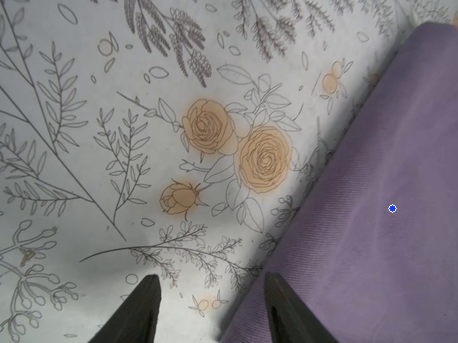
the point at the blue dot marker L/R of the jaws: right
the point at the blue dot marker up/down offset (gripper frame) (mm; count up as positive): 4
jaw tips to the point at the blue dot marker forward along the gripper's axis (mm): 48
